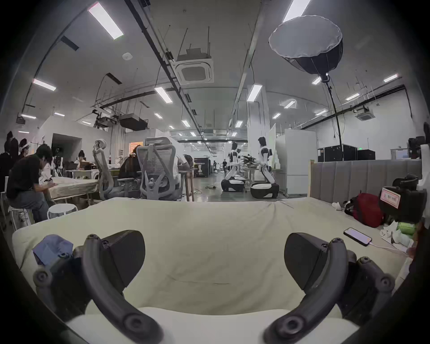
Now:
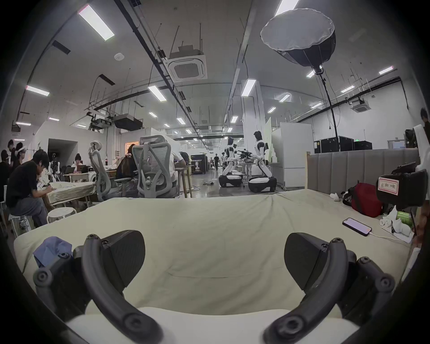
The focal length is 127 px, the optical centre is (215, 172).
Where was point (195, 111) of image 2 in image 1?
[200, 115]
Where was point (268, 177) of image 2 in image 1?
[270, 183]
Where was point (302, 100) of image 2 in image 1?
[307, 107]
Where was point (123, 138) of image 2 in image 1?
[128, 137]
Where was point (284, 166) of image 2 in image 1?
[287, 173]
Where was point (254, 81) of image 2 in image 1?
[260, 87]
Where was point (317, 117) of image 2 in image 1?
[321, 124]
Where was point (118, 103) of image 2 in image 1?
[124, 102]
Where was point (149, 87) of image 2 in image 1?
[156, 88]
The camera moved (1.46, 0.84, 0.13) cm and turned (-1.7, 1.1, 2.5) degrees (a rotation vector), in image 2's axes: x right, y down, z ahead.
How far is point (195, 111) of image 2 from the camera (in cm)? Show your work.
Match in image 1: (200, 115)
Lens distortion: too large to triangulate
Estimated depth ~ 771.2 cm
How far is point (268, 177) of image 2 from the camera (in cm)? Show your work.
Match in image 1: (270, 183)
Lens distortion: small
Corrected for the turn = (270, 183) rotated by (1.7, -1.1, -2.5) degrees = (267, 177)
Disparity in x = 267 - 268 = -1 px, too small to triangulate
Estimated depth ~ 299.1 cm
